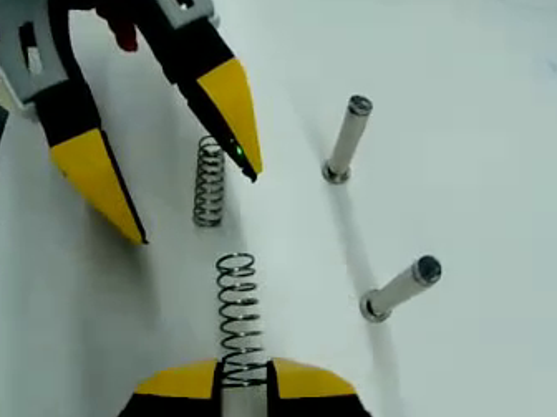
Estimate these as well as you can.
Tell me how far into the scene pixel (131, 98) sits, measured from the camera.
22.0 centimeters
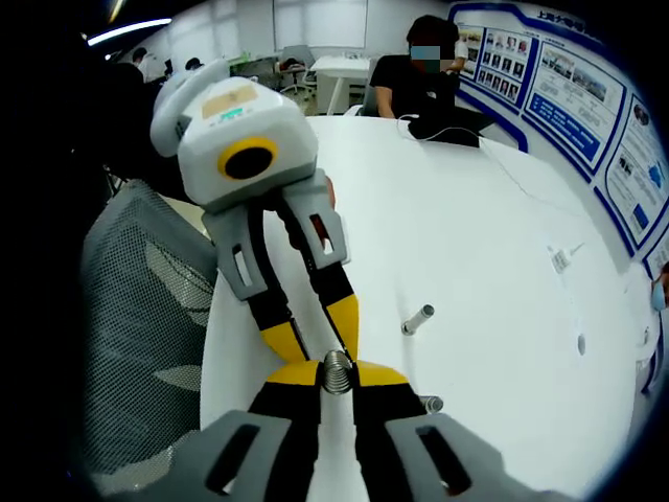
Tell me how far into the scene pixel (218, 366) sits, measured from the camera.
19.2 centimeters
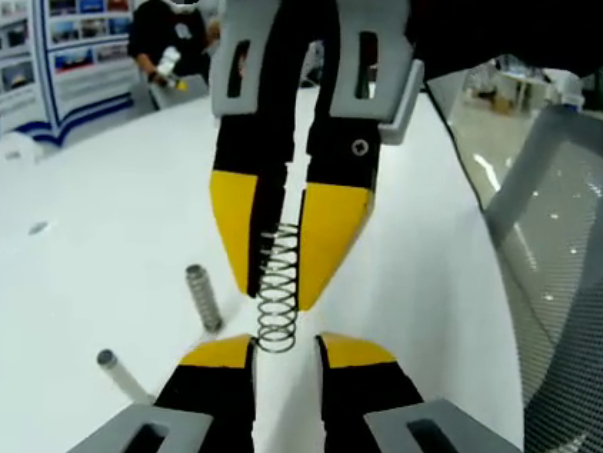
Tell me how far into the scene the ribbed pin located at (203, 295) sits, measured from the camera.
19.0 centimeters
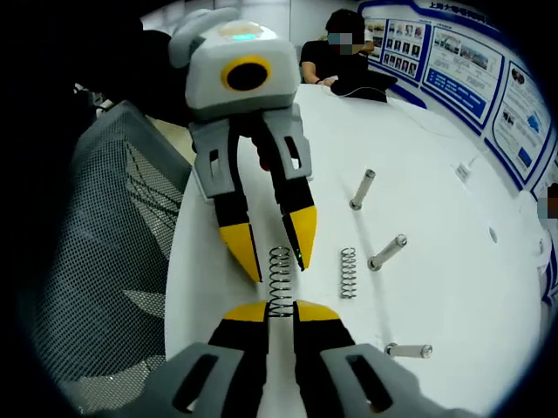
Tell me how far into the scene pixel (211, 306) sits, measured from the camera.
15.0 centimeters
